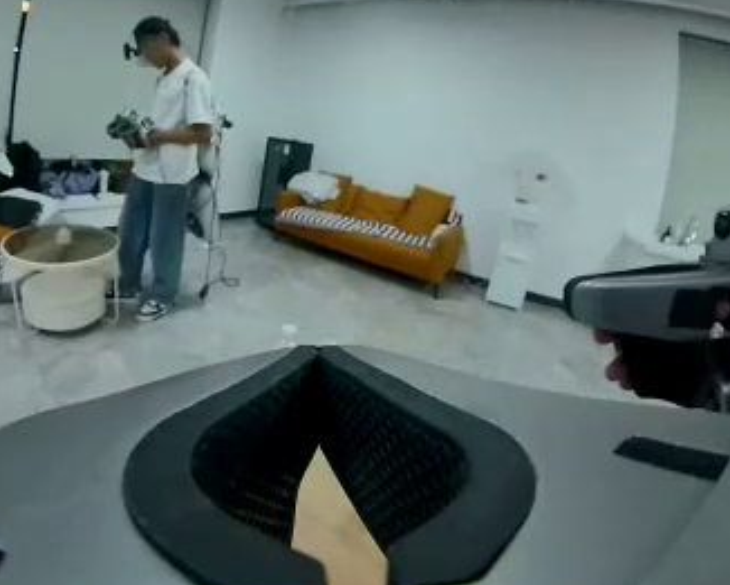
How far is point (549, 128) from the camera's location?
97.95 inches

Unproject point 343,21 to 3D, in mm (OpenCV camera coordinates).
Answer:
(-139, -2868, 2848)

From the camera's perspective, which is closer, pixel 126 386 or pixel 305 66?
pixel 126 386

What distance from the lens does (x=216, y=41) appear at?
2469 millimetres

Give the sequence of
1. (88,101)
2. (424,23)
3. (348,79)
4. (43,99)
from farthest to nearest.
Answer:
(348,79) → (424,23) → (88,101) → (43,99)

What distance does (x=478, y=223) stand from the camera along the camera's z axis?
118.92 inches

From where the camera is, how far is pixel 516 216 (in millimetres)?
2614

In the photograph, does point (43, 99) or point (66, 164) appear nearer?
point (43, 99)

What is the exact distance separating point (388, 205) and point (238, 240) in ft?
4.950

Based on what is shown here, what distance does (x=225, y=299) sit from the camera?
7.020 feet

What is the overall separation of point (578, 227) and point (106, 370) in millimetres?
3330

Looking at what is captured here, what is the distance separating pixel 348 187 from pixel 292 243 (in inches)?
32.01

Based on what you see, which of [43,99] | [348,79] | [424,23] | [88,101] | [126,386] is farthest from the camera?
[348,79]

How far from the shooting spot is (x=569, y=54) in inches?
86.26

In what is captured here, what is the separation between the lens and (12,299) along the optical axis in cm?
134.3

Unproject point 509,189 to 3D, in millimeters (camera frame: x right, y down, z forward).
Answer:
(1281, -831, 2806)

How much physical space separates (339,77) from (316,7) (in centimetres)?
96.8

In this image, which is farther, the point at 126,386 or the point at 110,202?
the point at 110,202

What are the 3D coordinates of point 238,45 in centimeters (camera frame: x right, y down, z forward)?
(-129.4, -252.7, 271.2)

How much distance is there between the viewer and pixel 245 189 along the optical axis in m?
3.714

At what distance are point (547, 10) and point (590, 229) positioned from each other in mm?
1906

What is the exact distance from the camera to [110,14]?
165.6 centimetres

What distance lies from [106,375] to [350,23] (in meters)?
3.742
